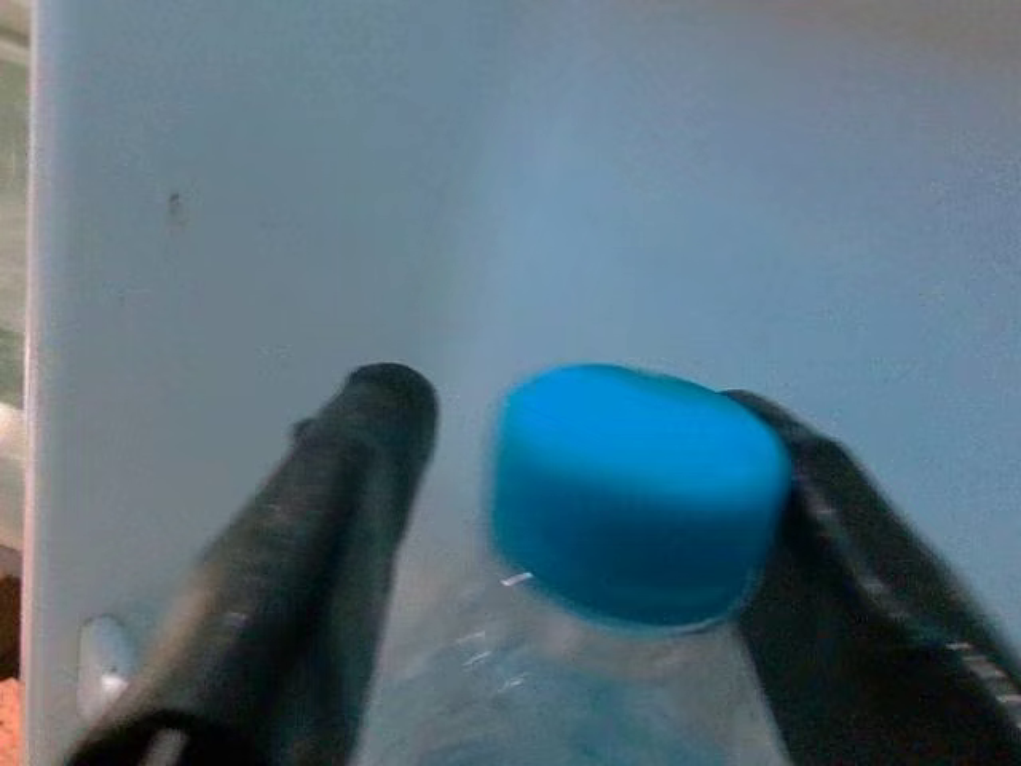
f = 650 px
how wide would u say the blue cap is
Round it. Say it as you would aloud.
Three centimetres
